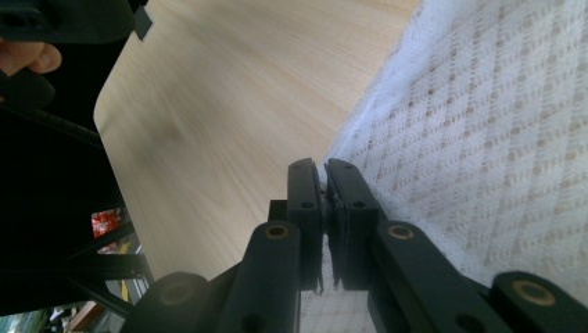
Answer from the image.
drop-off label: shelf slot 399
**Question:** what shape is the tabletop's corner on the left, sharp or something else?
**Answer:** rounded

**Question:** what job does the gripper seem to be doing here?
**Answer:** handling a white cloth, maybe folding it

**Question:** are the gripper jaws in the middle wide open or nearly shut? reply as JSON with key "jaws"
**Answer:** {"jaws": "nearly shut"}

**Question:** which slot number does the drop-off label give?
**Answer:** slot 399

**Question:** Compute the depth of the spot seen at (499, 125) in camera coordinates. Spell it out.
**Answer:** nine centimetres

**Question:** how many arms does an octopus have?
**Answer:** An octopus has eight arms.

